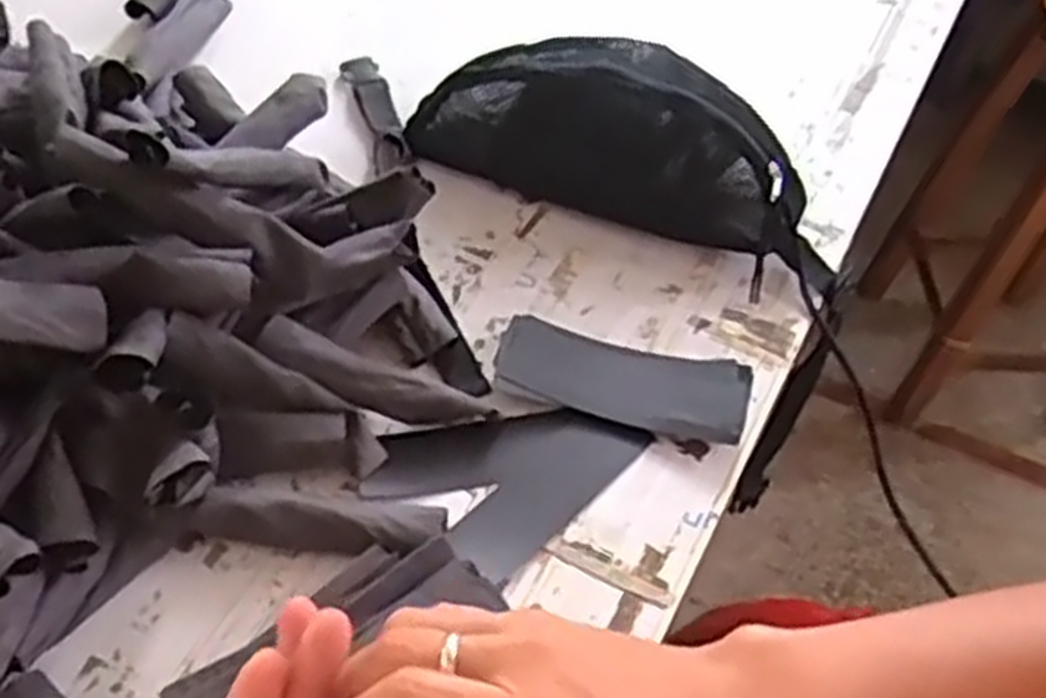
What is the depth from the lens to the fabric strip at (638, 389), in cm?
66.4
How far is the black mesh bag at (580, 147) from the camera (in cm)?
75.4
